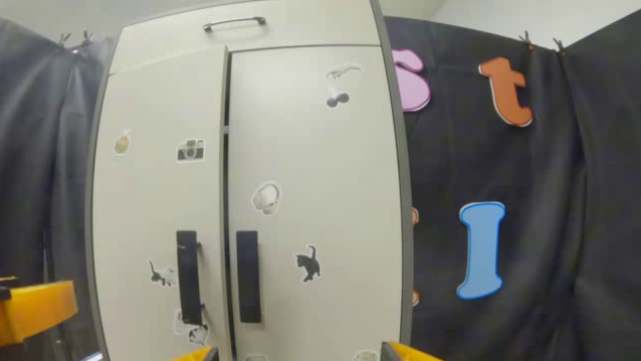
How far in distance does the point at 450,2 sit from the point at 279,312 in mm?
2643

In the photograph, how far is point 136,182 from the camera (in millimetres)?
432

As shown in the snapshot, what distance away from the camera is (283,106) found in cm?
49.5

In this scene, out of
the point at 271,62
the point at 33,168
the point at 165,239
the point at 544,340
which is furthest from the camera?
the point at 544,340

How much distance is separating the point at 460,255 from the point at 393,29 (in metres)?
0.856

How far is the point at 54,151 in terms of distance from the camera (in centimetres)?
76.0

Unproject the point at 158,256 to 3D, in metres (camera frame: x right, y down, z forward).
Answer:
(-0.232, 0.120, 0.407)

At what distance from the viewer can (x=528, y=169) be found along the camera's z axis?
90.8cm

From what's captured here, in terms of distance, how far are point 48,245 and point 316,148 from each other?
0.870 m

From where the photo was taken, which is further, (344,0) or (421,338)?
(421,338)

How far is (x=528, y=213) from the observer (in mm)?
889

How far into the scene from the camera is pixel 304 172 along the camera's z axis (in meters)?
0.475

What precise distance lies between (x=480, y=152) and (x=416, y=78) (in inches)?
12.61

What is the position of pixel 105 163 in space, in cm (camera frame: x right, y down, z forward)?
(-34.6, -4.2, 44.2)

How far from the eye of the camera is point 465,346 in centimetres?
82.6

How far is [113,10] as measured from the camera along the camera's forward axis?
164.7 cm

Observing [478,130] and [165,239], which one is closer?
[165,239]

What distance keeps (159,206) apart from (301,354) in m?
0.331

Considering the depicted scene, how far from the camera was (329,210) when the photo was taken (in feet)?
1.529

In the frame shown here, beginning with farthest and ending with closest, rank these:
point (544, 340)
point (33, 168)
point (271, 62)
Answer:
point (544, 340) > point (33, 168) > point (271, 62)

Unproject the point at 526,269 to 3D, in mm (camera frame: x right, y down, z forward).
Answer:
(684, 304, 861)

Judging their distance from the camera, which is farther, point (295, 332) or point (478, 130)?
point (478, 130)

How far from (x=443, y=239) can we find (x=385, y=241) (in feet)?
1.612
